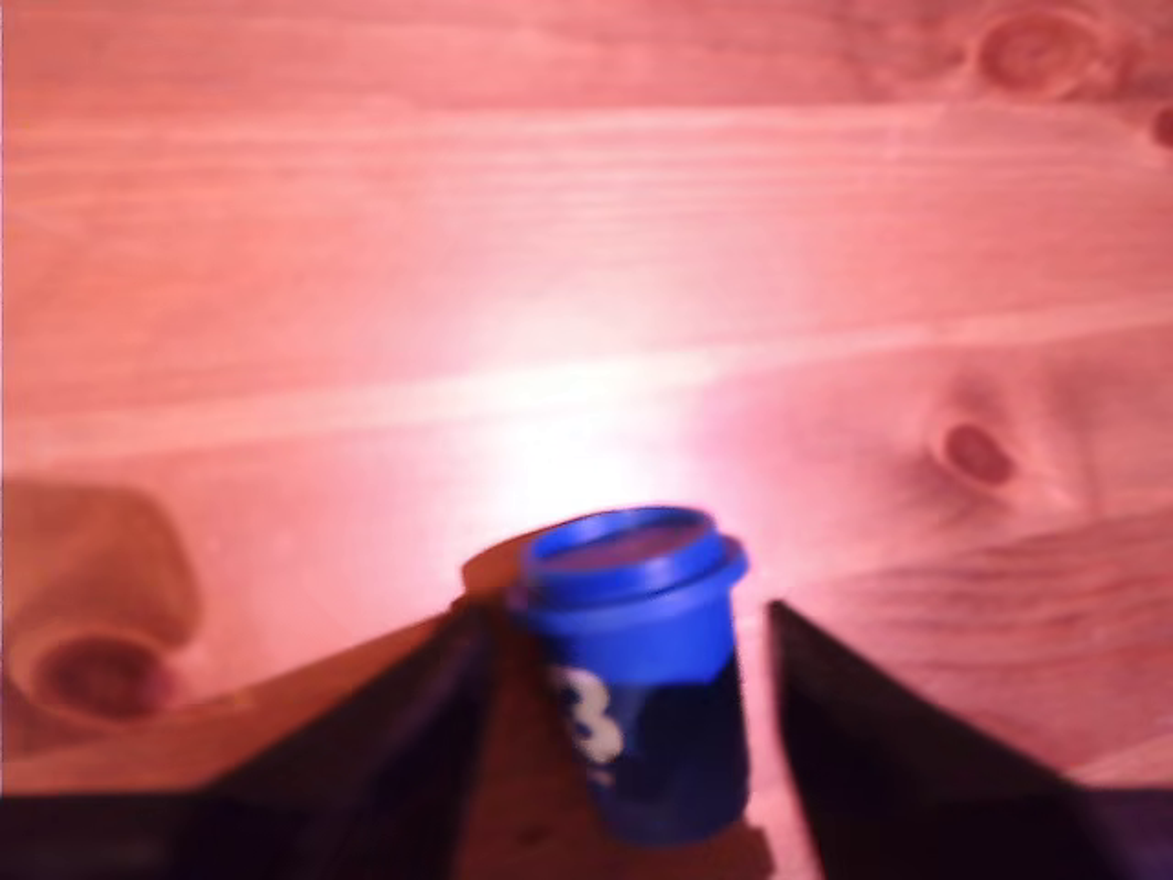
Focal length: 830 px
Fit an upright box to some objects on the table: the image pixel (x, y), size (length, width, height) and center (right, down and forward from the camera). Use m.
- blue plastic cup: [629, 609]; [0.047, 0.031, 0.034]; [0.005, 0.034, 0.125] m

